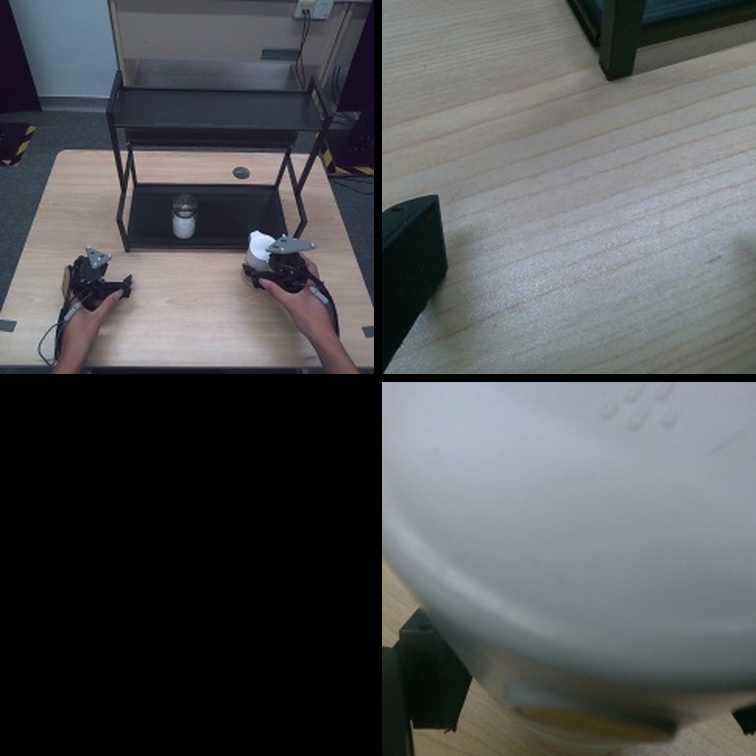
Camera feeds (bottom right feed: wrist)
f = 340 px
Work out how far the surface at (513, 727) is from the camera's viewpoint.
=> About 0.121 meters.
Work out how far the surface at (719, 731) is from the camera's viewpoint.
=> About 0.125 meters.
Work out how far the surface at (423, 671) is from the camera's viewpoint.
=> About 0.073 meters.
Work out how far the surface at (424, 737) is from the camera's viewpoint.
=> About 0.100 meters.
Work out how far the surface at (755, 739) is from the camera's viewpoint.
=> About 0.114 meters.
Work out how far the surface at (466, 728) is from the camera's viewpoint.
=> About 0.122 meters.
